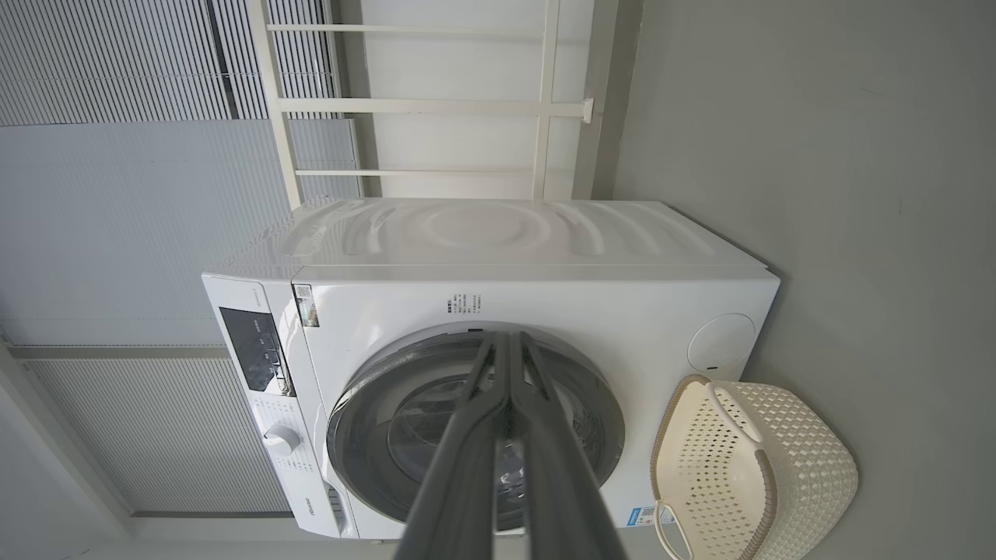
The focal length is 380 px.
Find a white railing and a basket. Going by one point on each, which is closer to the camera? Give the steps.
White railing: at (545, 110), depth ≈ 106.4 cm
Basket: at (794, 492), depth ≈ 38.1 cm
Comparison: 38.1 < 106.4
Closer to the camera: basket
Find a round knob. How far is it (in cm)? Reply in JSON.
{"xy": [282, 440], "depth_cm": 59.4}
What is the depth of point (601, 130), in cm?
112.5
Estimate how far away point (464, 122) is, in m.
1.153
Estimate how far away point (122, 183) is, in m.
1.287
